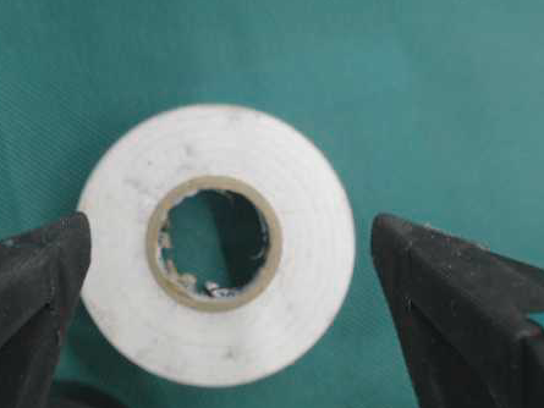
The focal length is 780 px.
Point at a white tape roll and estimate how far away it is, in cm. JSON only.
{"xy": [191, 337], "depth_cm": 21.0}
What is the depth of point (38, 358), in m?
0.137
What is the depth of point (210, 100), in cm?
23.2
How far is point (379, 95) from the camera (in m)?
0.233
